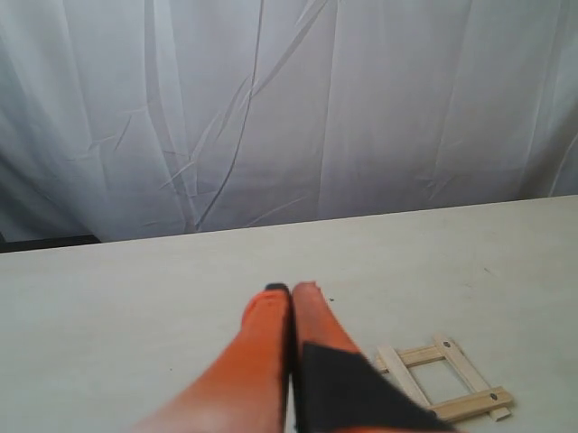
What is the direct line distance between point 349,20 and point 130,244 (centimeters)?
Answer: approx. 50.3 cm
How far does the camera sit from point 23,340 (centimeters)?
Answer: approx. 51.0 cm
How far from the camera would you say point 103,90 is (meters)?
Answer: approx. 0.711 m
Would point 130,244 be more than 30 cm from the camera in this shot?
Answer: yes
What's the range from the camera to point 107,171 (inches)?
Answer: approx. 30.9 in
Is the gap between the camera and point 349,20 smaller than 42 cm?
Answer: no
